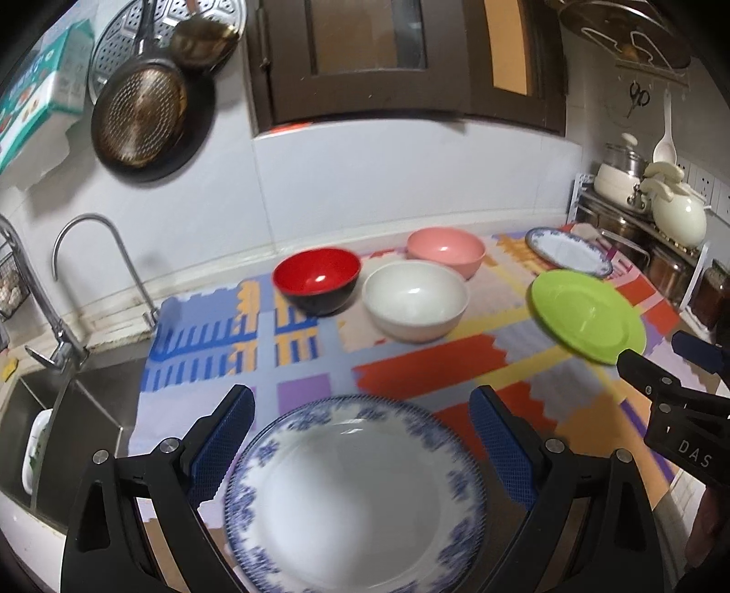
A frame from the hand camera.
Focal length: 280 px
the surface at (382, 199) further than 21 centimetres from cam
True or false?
true
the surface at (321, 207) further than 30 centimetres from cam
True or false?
true
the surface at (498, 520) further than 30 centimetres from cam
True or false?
false
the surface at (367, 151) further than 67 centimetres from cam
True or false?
false
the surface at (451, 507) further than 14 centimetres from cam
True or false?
true
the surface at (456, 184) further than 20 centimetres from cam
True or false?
true
